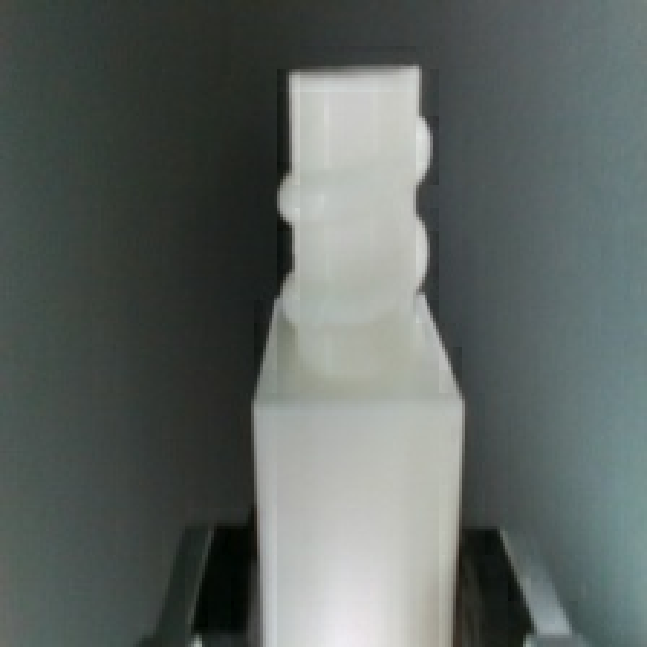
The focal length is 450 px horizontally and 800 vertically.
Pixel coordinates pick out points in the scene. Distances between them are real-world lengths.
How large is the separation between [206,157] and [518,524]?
0.327ft

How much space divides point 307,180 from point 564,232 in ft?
0.244

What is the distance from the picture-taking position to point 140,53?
0.109 m

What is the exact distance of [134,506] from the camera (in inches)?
5.04

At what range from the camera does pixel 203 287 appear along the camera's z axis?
118 millimetres

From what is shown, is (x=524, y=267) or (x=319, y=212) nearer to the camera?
(x=319, y=212)

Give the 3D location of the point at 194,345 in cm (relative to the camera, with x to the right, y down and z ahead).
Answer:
(-3.5, 0.4, 12.1)

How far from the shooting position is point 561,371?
11.9 centimetres

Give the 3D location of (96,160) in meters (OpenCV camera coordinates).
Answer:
(-0.057, -0.022, 0.114)

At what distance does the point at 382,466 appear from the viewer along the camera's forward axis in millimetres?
72

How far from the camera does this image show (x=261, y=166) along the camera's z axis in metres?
0.113

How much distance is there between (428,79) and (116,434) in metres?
0.097

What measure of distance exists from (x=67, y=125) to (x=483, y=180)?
0.102 meters

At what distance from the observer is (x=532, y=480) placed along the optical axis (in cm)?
12.4

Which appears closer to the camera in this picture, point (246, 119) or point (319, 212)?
point (319, 212)

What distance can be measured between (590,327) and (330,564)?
82mm

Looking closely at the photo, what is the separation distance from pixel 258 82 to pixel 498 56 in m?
0.056

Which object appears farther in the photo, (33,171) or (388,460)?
(33,171)

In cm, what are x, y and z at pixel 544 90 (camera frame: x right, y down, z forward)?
(5.1, -3.0, 10.8)

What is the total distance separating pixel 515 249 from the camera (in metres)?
0.114

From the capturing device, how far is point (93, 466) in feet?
0.415
